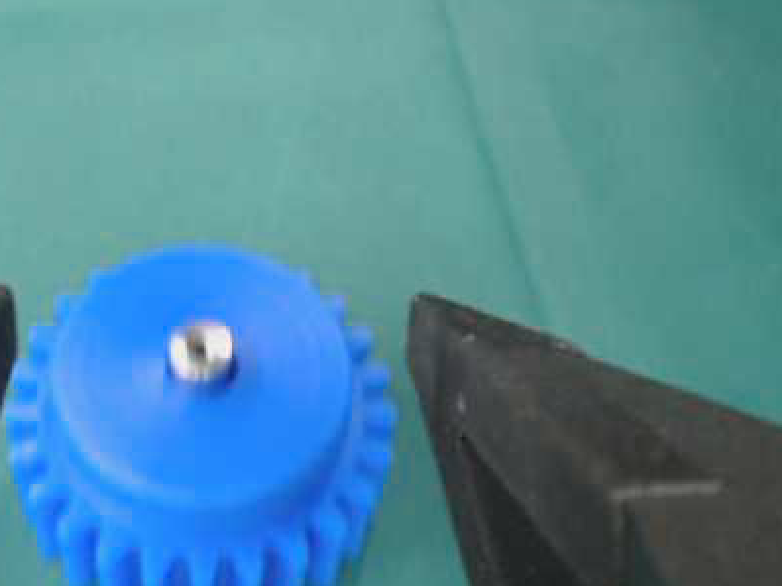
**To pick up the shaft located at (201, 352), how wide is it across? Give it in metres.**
My estimate is 0.012 metres.

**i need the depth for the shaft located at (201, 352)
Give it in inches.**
9.7 inches, roughly.

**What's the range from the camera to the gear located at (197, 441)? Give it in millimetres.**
Approximately 239 millimetres.

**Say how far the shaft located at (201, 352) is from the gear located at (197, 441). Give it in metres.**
Best guess: 0.017 metres.

